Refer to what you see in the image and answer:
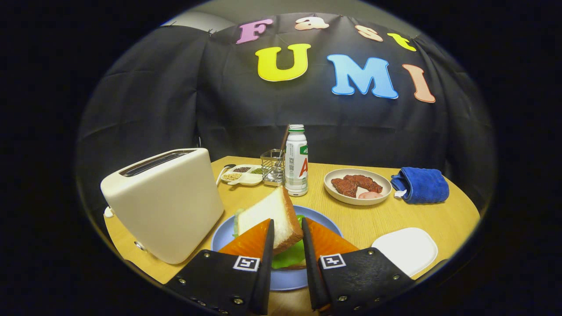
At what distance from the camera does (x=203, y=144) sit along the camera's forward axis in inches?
33.18

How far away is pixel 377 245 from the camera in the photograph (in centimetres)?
18.1

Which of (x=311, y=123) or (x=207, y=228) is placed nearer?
(x=207, y=228)

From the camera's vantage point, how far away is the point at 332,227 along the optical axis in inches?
9.09

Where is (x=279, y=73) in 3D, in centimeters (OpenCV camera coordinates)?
(-2.8, -52.9, 59.9)

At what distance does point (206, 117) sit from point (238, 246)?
926mm

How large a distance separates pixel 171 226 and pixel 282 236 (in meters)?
0.158

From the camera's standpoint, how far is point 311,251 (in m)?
0.079

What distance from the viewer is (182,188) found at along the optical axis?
16.8 centimetres

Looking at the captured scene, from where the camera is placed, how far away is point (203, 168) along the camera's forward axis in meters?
0.219

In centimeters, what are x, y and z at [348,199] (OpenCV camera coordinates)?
(15.6, 10.0, 31.9)

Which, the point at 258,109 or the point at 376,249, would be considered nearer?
the point at 376,249

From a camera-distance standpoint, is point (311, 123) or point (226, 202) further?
point (311, 123)

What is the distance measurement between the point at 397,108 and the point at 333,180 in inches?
22.06

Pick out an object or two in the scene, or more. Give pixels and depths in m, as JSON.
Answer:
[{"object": "bottle", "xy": [296, 160], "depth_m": 0.341}, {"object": "blue plate", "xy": [224, 238], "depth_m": 0.202}]

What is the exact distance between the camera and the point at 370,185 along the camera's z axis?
38.8 cm

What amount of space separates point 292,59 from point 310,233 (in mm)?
828

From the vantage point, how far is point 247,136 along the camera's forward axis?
2.420 feet
